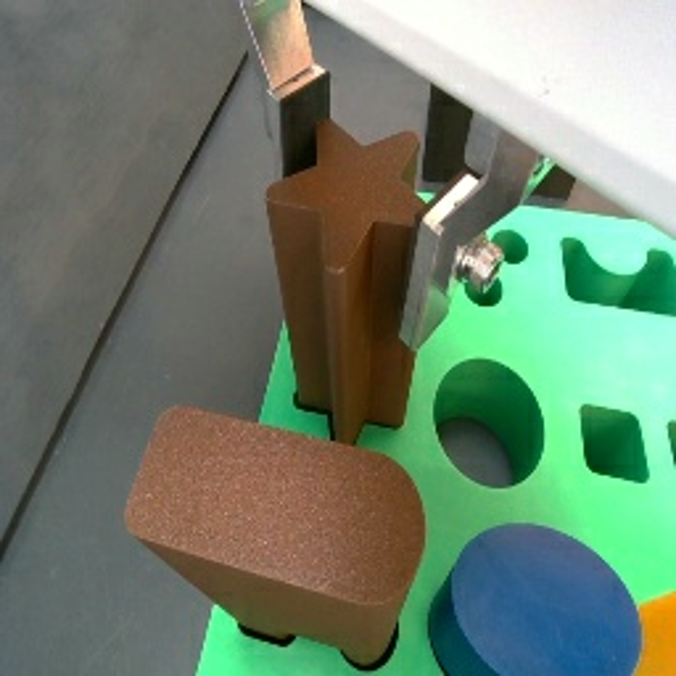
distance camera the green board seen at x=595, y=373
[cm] 20.8 cm
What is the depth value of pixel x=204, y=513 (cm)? 8.4 cm
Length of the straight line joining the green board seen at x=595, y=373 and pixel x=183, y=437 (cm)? 20.4 cm
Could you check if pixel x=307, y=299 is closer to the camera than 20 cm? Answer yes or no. yes
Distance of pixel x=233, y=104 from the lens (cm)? 41.9 cm
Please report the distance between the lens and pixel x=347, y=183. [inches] 5.6 in
